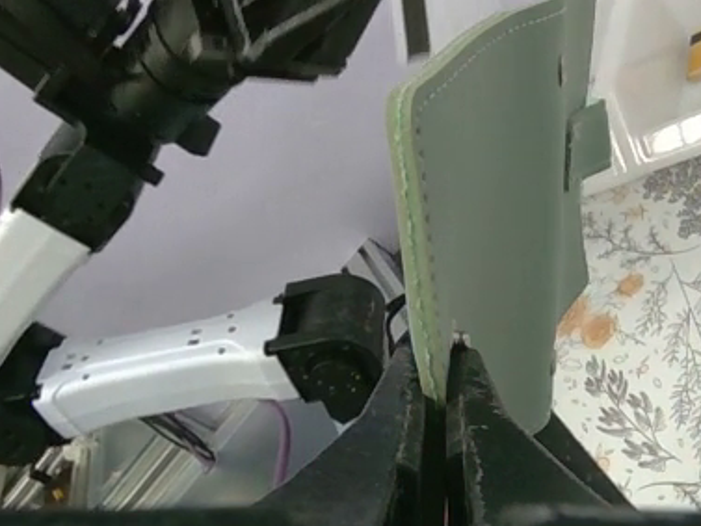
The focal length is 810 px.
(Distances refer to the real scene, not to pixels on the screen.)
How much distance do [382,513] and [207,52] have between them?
0.315 m

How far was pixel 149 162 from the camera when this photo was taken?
0.473 metres

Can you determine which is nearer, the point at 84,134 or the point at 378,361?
the point at 84,134

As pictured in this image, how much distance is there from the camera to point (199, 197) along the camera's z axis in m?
0.849

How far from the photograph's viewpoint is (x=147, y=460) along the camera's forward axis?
1050 millimetres

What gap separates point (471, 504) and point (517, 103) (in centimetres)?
9.1

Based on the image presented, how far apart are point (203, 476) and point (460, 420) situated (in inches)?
32.94

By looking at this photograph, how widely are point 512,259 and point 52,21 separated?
1.112 feet

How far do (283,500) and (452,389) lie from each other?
0.150 ft

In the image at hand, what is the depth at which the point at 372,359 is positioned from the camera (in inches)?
21.79

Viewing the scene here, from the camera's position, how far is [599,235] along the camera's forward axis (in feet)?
1.967

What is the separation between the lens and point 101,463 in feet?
3.846

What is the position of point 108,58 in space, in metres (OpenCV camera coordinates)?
(-0.123, -0.106, 0.433)

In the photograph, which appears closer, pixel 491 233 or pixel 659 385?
pixel 491 233

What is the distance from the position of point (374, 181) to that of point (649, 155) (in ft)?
1.261

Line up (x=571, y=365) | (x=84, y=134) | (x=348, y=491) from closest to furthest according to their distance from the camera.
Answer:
(x=348, y=491), (x=84, y=134), (x=571, y=365)

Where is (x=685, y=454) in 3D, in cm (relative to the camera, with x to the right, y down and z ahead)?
(18.9, 10.8, 43.4)

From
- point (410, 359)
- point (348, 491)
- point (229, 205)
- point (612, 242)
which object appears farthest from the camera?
point (229, 205)

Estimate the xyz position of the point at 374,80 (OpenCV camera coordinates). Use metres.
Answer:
(0.027, -0.190, 0.843)

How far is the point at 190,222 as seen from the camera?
858mm

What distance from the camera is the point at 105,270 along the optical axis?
0.859 metres

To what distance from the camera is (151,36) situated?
411mm

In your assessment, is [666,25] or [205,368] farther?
[666,25]
